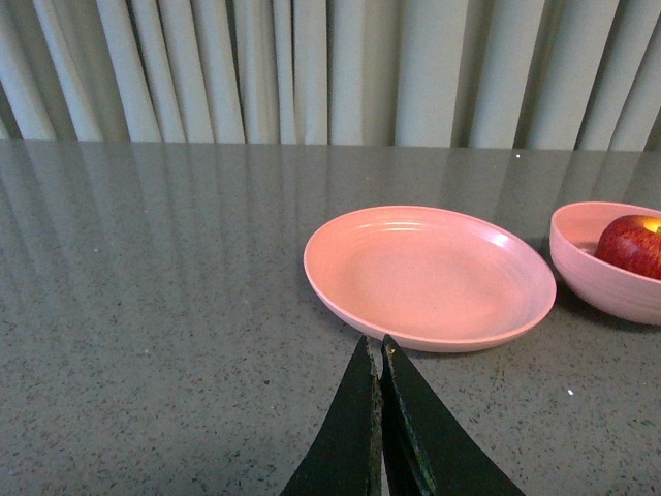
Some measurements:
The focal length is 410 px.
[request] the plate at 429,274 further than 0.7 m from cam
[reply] Nope
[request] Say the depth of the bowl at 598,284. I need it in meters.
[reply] About 0.294 m
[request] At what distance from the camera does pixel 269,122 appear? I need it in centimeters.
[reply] About 70.4 cm
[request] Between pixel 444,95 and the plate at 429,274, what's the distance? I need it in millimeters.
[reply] About 426 mm
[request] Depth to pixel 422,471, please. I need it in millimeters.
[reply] About 62 mm
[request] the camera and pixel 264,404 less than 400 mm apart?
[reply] Yep
